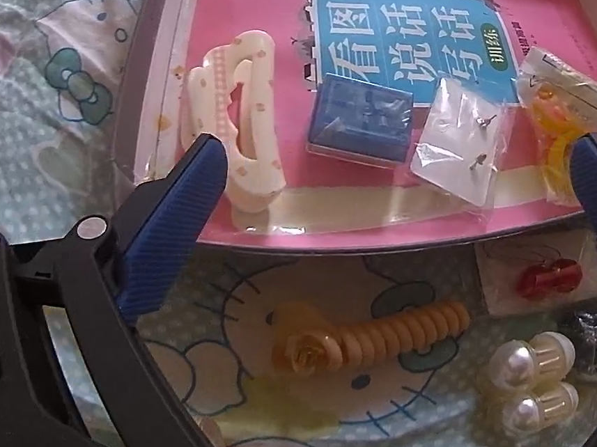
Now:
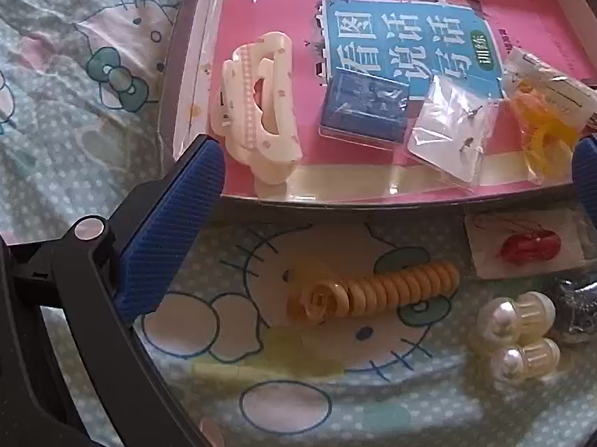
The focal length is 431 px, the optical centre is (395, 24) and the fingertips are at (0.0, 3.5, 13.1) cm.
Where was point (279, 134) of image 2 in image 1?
[257, 158]
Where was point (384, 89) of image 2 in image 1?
[383, 99]
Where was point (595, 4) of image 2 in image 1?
out of view
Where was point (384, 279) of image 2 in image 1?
[382, 325]
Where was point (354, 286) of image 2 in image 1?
[347, 335]
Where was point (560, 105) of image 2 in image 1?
[583, 113]
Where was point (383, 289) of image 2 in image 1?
[381, 336]
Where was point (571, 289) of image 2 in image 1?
[592, 325]
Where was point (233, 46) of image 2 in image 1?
[206, 47]
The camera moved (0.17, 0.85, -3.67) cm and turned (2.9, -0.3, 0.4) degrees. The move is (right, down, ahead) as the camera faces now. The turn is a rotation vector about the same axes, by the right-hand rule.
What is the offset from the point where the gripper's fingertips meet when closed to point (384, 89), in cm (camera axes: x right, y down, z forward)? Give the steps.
In image 1: (383, 99)
Lens distortion: small
Without the rotation = (383, 99) rotated by (-2.9, 0.3, -0.4) degrees = (386, 122)
Disparity in y = 122 - 89 = 33 px
Pixels from centre = 122 - 24 = 98 px
Depth = (focal length · move down - pixels from centre · move ahead) / disparity = (431 · 0.85 - 98 · (-3.67)) / 33 = (366.35 - (-359.66)) / 33 = 726.01 / 33 = 22.0 cm
Right of the camera = (x - centre x) · depth / focal length = (384 - 395) · 22.0 / 431 = -0.6 cm
Down from the camera = (y - centre y) · depth / focal length = (89 - 24) · 22.0 / 431 = 3.3 cm
Offset = (right, down, depth) - fingertips = (-0.6, 3.3, 22.0) - (0.0, 3.5, 13.1) = (-0.6, -0.2, 8.9) cm
Is that point where the fingertips would close? no
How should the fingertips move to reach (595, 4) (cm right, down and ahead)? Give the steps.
In image 1: out of view, so can't triangulate
Depth ≈ 33.3 cm
Right of the camera ≈ 16.8 cm
Down from the camera ≈ -1.6 cm
Offset = (right, down, depth) - fingertips = (16.8, -1.6, 33.3) - (0.0, 3.5, 13.1) = (16.8, -5.1, 20.2) cm
Is that point where the fingertips would close? no
